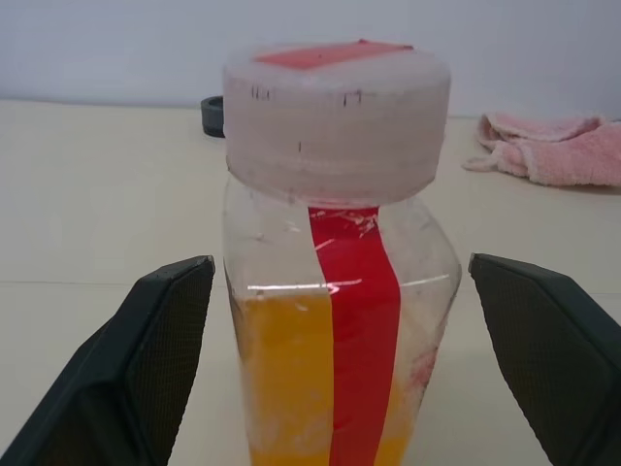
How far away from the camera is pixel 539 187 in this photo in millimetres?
373

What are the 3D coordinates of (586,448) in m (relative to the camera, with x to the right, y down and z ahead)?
(0.044, 0.034, 0.061)

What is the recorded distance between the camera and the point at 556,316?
6.8 cm

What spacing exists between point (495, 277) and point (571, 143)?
1.211 feet

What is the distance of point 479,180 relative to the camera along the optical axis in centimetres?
38.5

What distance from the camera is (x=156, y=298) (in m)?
0.070

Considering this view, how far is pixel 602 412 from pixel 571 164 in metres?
0.375

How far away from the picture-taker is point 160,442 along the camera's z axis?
0.217 ft

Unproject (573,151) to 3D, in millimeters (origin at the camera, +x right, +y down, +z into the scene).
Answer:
(253, -81, 366)

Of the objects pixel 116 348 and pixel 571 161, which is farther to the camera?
pixel 571 161

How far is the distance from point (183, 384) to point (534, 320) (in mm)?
70

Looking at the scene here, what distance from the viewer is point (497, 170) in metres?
0.402

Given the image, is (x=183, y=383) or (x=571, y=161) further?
(x=571, y=161)

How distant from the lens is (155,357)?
0.065 m

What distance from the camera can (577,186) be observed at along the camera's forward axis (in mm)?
376

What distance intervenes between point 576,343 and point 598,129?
0.414 m

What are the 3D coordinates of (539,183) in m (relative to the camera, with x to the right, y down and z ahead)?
(0.227, -0.051, 0.381)

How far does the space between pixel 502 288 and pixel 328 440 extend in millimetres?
54

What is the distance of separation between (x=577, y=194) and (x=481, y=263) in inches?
13.50

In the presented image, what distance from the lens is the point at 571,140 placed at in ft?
1.243
